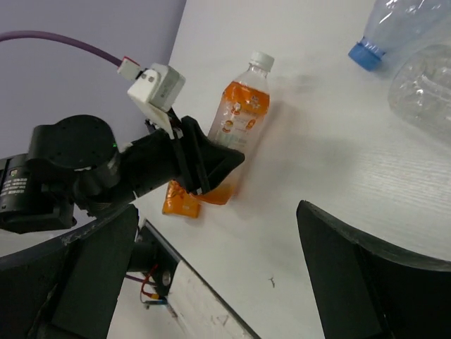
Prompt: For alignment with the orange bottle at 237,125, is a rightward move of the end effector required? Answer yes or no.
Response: Yes

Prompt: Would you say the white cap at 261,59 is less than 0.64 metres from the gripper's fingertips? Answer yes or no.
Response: Yes

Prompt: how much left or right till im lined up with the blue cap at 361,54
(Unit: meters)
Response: Right by 0.141 metres

